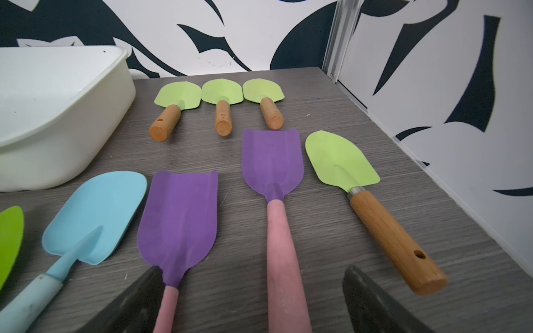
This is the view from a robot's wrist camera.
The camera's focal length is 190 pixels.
1. gap between jaw tips and the pink-handled purple shovel at pixel 272,161? Tell me briefly.
13.9cm in a straight line.
